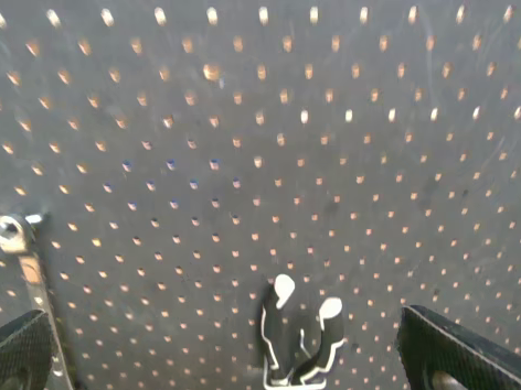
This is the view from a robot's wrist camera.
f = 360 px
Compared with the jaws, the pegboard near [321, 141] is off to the right.
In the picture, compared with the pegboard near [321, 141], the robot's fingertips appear lower.
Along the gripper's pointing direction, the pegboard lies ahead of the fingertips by 134 millimeters.
